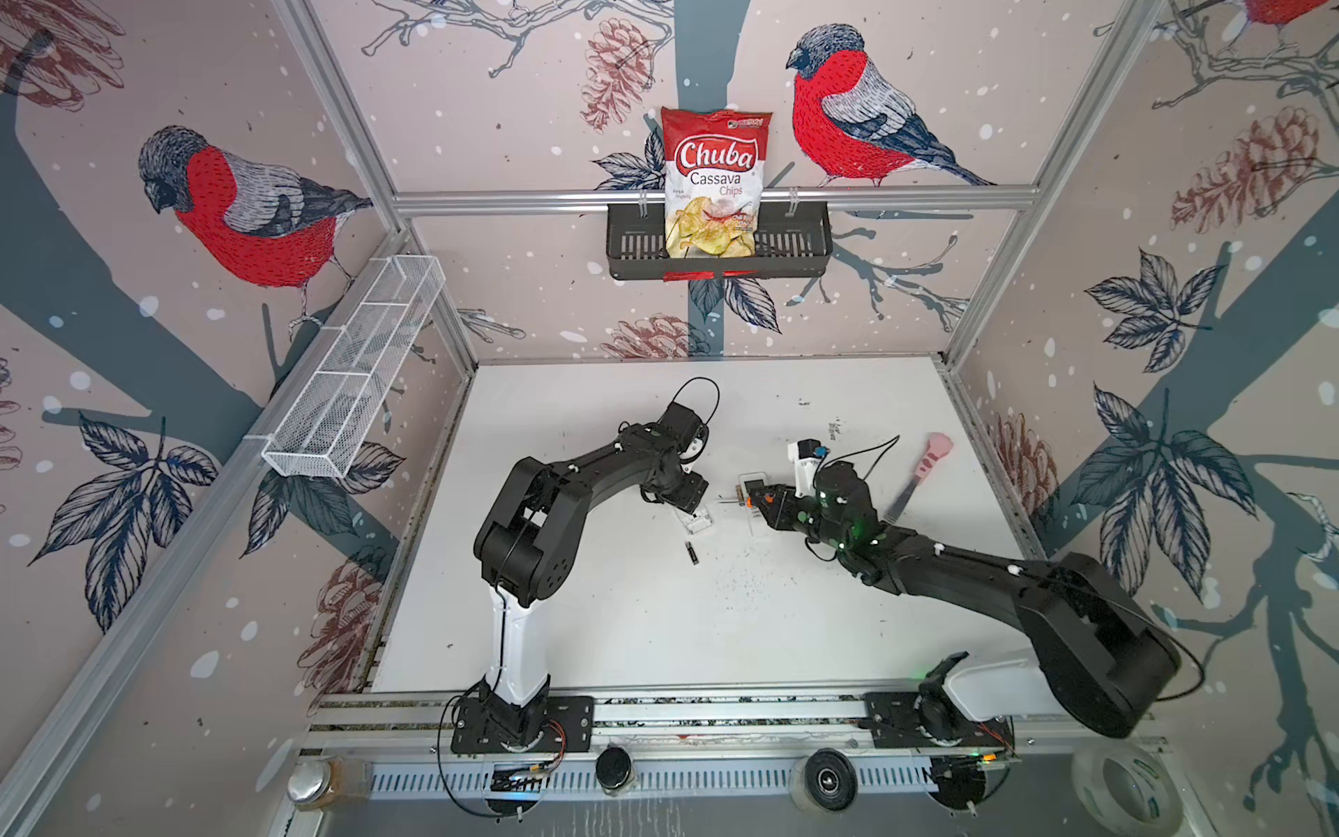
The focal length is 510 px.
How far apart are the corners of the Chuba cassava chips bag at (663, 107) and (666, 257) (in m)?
0.24
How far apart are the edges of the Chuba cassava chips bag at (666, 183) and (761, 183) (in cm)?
16.3
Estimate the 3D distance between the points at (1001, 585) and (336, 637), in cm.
94.5
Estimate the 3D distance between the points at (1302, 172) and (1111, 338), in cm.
29.2
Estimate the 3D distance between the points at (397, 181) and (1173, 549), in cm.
137.2
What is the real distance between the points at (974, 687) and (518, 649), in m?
0.54
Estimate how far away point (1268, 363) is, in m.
0.58
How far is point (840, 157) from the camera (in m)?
0.92
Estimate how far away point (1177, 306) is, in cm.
68.5
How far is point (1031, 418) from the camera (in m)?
0.99
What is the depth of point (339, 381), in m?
0.77
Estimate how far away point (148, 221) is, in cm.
57.7
